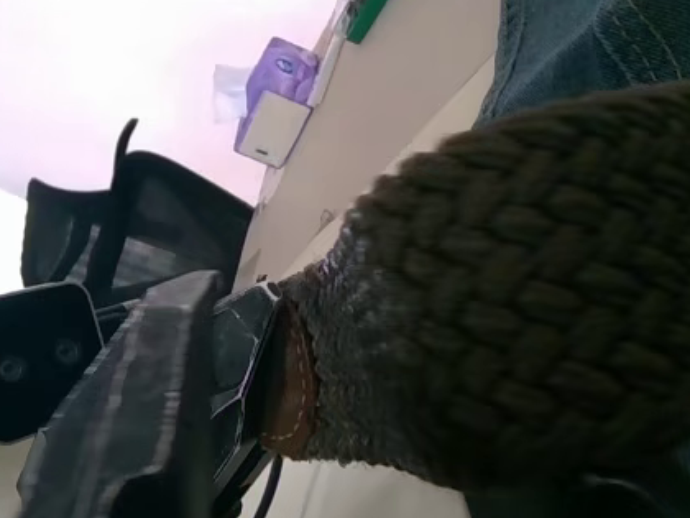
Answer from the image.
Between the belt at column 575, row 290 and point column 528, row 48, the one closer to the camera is the belt at column 575, row 290.
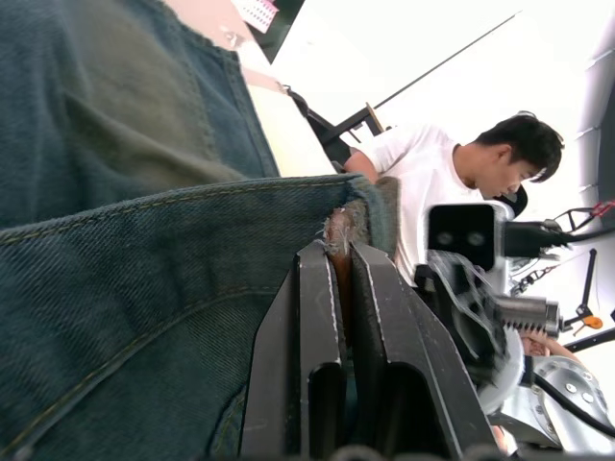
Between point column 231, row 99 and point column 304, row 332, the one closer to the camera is point column 304, row 332.
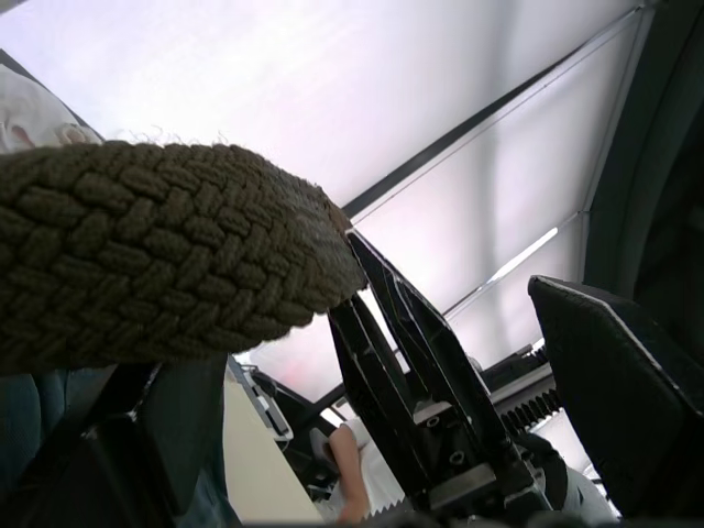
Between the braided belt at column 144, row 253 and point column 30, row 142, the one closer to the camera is the braided belt at column 144, row 253.
